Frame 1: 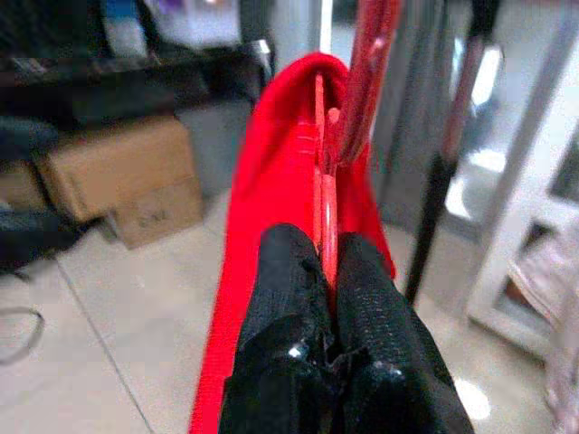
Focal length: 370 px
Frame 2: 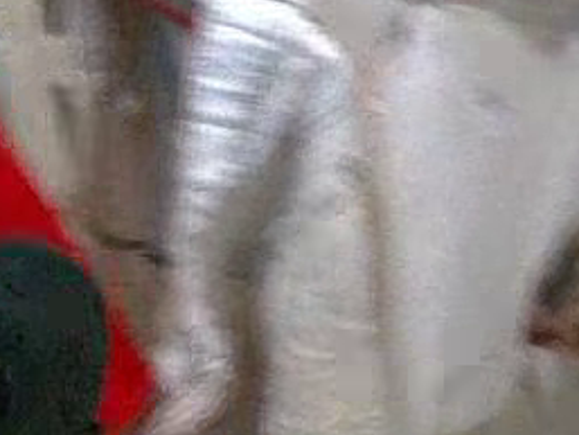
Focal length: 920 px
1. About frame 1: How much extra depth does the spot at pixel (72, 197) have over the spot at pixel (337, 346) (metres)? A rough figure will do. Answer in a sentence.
The offset in depth of the spot at pixel (72, 197) relative to the spot at pixel (337, 346) is 1.03 metres.
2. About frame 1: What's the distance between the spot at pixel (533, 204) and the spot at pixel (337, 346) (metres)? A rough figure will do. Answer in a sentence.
In the real scene, the spot at pixel (533, 204) and the spot at pixel (337, 346) are separated by 0.93 metres, point to point.
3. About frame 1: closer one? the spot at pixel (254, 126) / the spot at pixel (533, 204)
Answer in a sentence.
Comparing how far the spot at pixel (254, 126) and the spot at pixel (533, 204) are from the camera, the nearer is the spot at pixel (254, 126).
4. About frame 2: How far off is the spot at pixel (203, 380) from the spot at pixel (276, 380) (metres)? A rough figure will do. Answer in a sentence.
In the real scene, the spot at pixel (276, 380) and the spot at pixel (203, 380) are separated by 0.04 metres, point to point.
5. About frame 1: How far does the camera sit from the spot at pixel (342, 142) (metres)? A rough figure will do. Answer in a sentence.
The depth of the spot at pixel (342, 142) is 0.07 metres.
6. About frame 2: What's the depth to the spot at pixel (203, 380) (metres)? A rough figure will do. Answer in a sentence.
The spot at pixel (203, 380) appears at a camera distance of 0.45 metres.
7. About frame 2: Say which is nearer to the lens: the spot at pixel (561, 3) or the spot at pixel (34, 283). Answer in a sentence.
Measured from the camera, the closer of the spot at pixel (561, 3) and the spot at pixel (34, 283) is the spot at pixel (34, 283).
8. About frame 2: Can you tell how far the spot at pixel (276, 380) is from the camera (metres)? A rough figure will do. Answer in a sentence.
From where the picture was taken, the spot at pixel (276, 380) is about 0.46 metres away.
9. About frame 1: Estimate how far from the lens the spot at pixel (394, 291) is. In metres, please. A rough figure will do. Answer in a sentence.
The image puts the spot at pixel (394, 291) at a depth of 0.07 metres.
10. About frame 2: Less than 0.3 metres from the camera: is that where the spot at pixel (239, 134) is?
No.
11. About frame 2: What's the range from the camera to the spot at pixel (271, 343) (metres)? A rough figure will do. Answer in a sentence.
The spot at pixel (271, 343) sits 0.45 metres from the camera.
